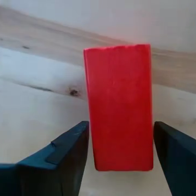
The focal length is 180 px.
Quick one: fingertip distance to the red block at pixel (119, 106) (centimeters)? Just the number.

3

